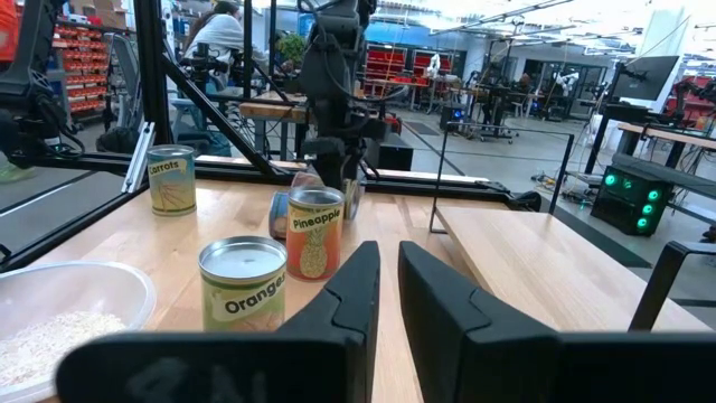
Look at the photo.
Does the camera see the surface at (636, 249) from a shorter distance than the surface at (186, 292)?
No
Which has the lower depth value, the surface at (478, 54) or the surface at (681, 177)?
The surface at (681, 177)
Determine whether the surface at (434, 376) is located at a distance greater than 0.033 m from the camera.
Yes
